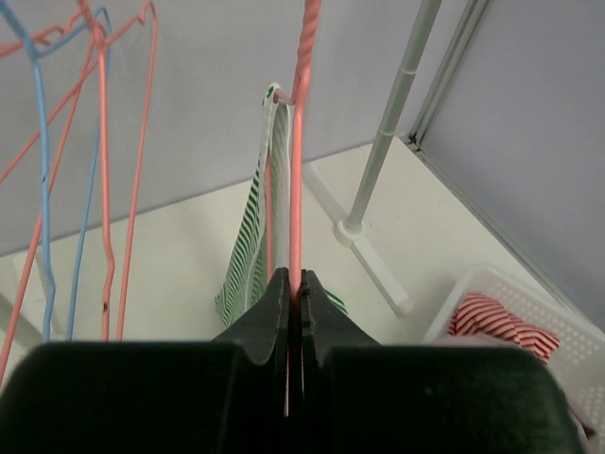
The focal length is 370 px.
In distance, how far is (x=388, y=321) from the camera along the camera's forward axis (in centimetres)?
62.1

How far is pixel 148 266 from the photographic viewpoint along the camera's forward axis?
0.627m

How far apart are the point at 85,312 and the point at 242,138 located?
0.389 m

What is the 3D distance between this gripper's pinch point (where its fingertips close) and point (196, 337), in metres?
0.470

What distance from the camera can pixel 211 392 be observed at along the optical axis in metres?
0.031

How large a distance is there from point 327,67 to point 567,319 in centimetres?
56.0

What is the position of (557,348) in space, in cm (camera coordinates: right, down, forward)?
(36.8, 17.2, 52.9)

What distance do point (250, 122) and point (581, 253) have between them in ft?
2.201

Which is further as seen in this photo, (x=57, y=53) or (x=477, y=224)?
(x=477, y=224)

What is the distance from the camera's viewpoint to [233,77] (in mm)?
569

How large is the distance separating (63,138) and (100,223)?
0.669 feet

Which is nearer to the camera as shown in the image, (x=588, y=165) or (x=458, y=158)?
(x=588, y=165)

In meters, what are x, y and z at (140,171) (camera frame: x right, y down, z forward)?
(-0.276, -0.099, 0.618)

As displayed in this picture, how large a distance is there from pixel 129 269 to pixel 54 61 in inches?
12.80

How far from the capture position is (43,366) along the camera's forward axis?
0.033 m

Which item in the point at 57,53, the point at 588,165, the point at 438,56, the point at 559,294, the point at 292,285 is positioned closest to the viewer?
the point at 292,285

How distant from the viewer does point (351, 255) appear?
0.691m

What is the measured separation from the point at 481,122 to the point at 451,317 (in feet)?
1.534

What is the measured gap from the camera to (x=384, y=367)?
3.3 centimetres

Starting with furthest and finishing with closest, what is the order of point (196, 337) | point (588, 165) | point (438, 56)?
point (438, 56) → point (588, 165) → point (196, 337)

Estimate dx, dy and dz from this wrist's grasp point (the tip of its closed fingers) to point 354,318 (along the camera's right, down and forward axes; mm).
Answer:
(87, 127, 467)

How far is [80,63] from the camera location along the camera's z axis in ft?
1.463

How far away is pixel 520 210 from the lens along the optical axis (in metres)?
0.779

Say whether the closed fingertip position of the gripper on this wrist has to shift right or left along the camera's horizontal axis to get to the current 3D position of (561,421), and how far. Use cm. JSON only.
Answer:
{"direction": "right", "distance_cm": 2.3}

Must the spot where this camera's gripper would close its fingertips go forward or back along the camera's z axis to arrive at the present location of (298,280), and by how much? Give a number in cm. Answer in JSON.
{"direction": "back", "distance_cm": 2.4}

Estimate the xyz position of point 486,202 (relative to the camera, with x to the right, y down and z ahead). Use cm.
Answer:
(42.3, -6.4, 84.9)

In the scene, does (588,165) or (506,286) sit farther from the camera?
(588,165)
